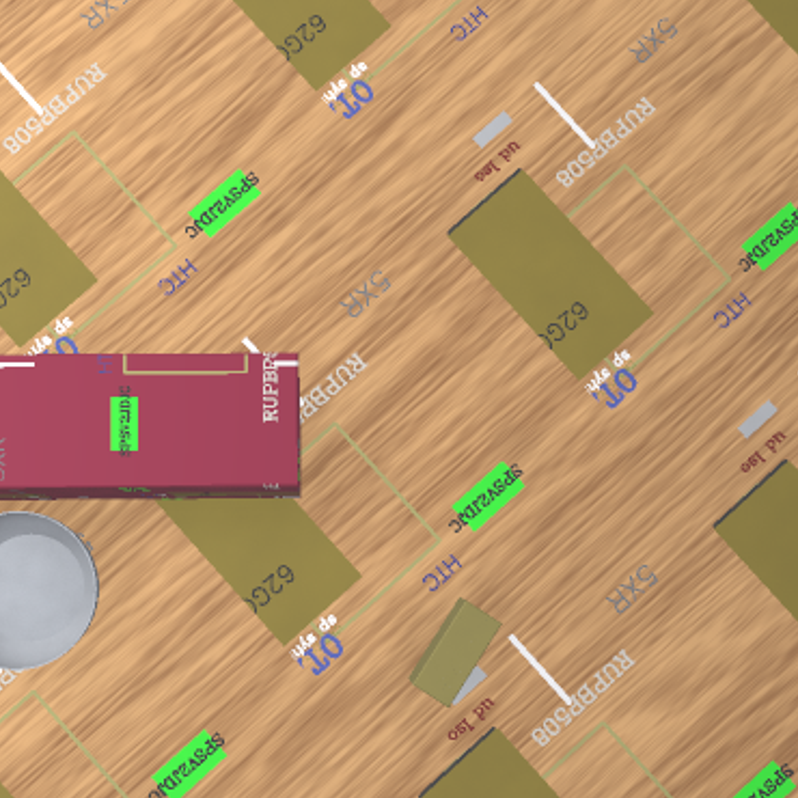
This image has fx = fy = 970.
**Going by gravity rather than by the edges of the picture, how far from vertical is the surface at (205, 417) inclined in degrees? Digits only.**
90

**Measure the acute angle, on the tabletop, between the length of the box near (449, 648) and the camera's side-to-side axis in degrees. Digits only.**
58

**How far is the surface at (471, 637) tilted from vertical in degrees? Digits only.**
90

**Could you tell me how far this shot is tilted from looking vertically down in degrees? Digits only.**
10

